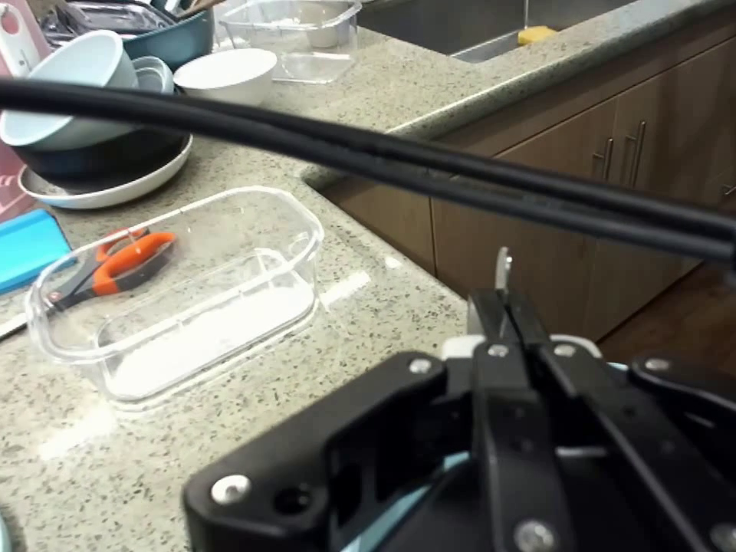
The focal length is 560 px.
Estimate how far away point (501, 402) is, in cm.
10.1
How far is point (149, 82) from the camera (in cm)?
58.1
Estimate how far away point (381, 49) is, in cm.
86.5
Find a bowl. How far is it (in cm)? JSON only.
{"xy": [230, 75], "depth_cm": 69.7}
